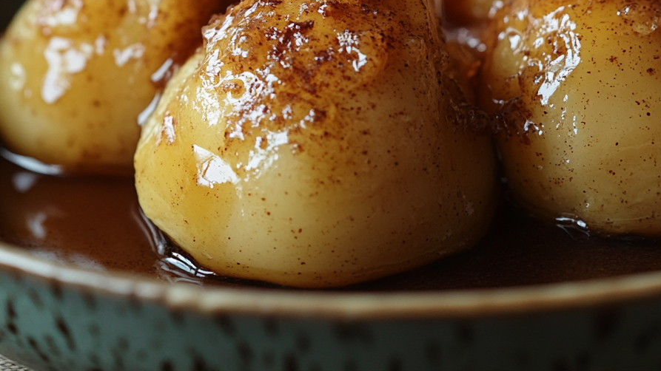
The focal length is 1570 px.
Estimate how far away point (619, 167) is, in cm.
23.3
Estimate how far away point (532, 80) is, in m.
0.24
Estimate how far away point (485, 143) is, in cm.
24.1
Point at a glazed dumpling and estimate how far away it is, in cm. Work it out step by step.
Location: (320, 131)
Edges: (165, 231), (444, 49)
Span in pixels = √((444 - 165)² + (231 - 49)²) = 333 px
Actual span ≈ 4.8 cm
Distance = focal length × actual span / span in pixels = 1570 × 4.8 / 333 = 22.6 cm
